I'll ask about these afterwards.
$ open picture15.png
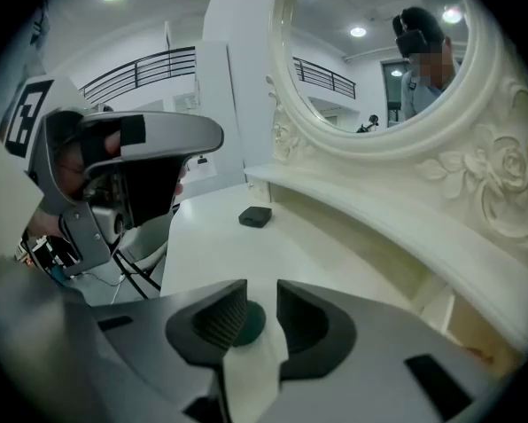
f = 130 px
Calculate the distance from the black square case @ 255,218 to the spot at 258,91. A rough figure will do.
0.65 m.

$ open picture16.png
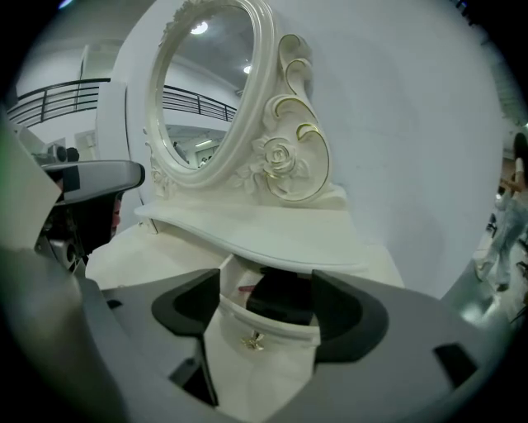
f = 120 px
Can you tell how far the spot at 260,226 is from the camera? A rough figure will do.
0.19 m.

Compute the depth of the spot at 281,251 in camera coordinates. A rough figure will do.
0.13 m.

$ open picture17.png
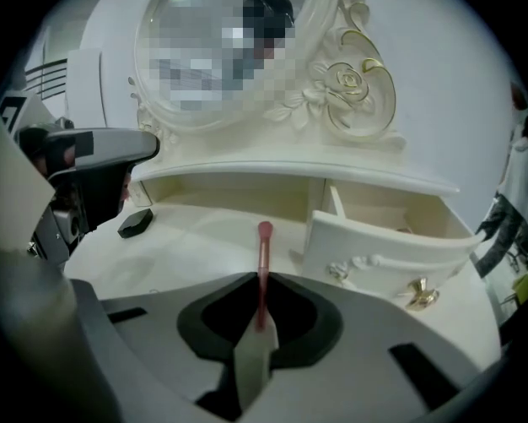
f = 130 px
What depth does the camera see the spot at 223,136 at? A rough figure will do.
0.23 m.

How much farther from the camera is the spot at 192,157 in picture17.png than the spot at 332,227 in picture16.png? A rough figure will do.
0.11 m.

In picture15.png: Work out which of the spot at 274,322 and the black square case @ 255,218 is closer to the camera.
The spot at 274,322.

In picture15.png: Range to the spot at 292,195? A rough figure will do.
0.40 m.

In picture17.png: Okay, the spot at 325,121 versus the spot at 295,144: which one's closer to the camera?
The spot at 325,121.

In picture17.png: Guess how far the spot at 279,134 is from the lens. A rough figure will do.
0.20 m.

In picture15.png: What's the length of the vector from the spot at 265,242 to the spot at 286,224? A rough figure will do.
0.08 m.

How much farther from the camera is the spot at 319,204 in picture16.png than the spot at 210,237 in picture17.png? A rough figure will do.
0.04 m.

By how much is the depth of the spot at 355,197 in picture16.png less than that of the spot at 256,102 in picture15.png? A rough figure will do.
0.39 m.

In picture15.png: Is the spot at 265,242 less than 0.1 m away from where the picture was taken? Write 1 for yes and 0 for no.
0

